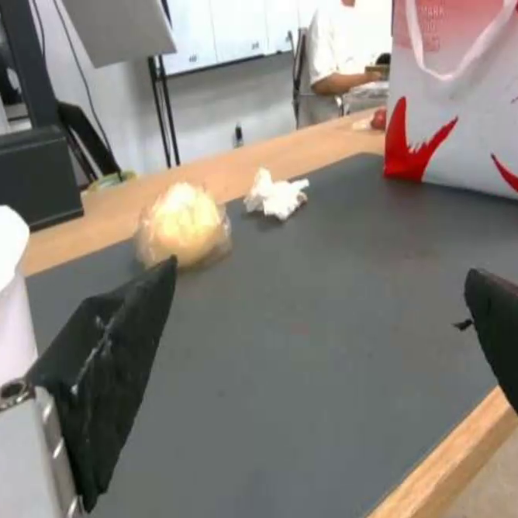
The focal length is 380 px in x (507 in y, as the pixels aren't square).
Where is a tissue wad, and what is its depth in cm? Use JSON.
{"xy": [276, 195], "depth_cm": 43.9}
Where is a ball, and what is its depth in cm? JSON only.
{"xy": [183, 225], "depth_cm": 35.0}
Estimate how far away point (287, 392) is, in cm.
23.6
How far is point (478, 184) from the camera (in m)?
0.425
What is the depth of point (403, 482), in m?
0.183
